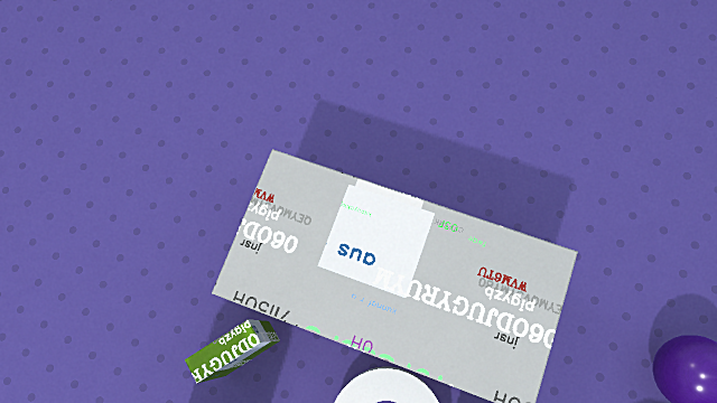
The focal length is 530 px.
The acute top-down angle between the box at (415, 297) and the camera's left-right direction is 20°.
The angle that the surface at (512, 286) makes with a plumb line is 90°.
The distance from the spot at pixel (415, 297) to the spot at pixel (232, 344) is 103 millimetres.
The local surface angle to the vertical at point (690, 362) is 53°.
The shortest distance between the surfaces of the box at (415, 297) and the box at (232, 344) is 7 millimetres.
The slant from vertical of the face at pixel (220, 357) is 89°.
